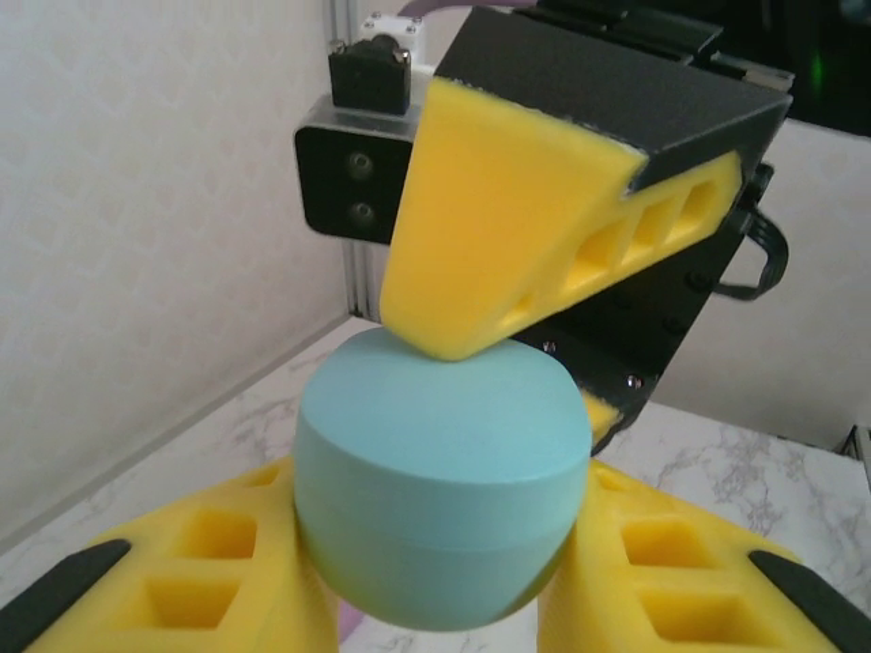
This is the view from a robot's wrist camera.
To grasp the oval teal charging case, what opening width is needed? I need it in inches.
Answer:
1.4
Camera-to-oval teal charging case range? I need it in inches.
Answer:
2.2
